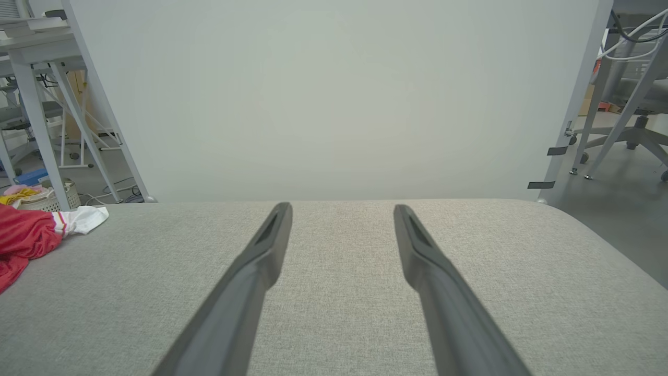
Along the viewing direction, how far away is the surface at (238, 28)? Measure in centimeters.

57.4 cm

Judging from the image, how far is the surface at (417, 186) from the surface at (320, 161)? Measure in centimeters.

27.8 cm

Give me the depth of the surface at (417, 186). Measure in centimeters.

70.9 cm

How far is the surface at (365, 25) from the surface at (238, 28)? Measure in centimeters.

28.6 cm

